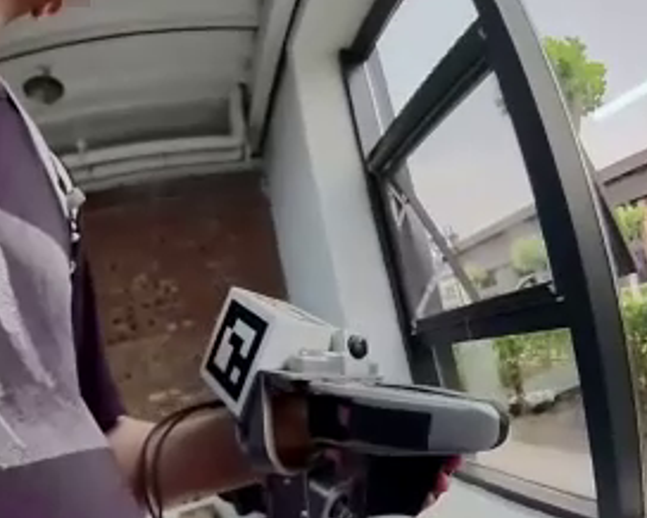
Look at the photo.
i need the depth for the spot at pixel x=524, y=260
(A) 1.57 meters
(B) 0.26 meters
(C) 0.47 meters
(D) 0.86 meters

D

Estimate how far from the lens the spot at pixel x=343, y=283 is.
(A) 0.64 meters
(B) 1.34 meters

B

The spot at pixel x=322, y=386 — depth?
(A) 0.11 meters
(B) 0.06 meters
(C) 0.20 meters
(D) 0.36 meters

C

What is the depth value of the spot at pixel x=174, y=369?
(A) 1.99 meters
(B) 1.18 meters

A

